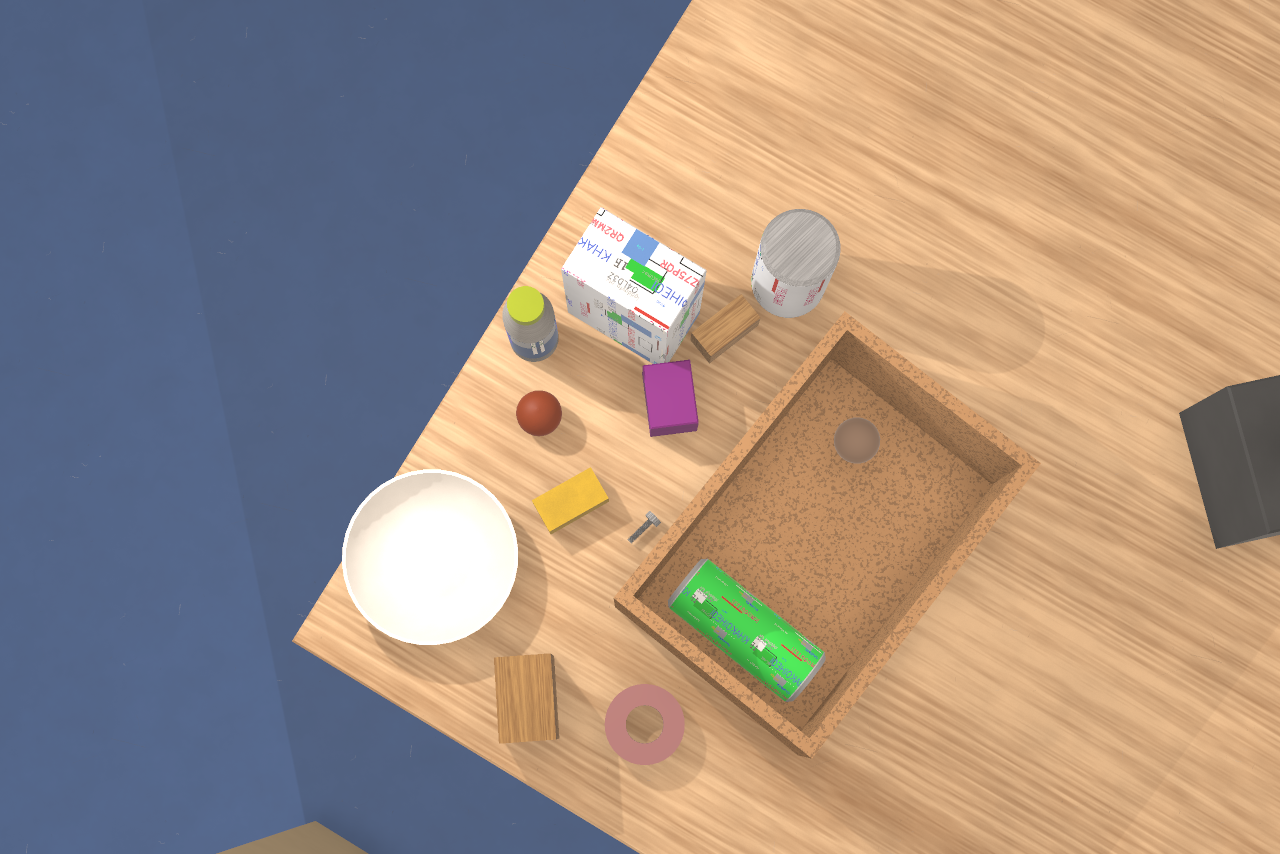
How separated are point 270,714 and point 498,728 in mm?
1021

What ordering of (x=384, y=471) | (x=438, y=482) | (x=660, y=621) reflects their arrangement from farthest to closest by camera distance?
(x=384, y=471) → (x=438, y=482) → (x=660, y=621)

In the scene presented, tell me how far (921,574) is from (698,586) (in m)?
0.20

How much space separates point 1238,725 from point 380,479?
4.201ft

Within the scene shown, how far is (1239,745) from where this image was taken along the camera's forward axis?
4.872ft

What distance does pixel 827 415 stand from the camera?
1527mm

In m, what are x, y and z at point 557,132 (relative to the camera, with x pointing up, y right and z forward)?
(0.421, -0.118, 2.492)

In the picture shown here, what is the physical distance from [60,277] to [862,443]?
141.6cm

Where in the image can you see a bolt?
(644, 527)

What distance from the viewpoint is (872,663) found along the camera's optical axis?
137.6cm

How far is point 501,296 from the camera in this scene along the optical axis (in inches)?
96.56

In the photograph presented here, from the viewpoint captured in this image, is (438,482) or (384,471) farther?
(384,471)

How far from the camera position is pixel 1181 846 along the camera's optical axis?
1471 mm

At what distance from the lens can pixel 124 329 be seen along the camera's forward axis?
2.44m

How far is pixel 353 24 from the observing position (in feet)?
8.26

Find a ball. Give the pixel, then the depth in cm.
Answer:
[539, 413], 148.9 cm

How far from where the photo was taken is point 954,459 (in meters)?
1.52

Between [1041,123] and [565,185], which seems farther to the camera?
[565,185]

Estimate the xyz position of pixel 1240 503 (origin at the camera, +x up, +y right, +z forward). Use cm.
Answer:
(-6.3, 49.3, 143.1)
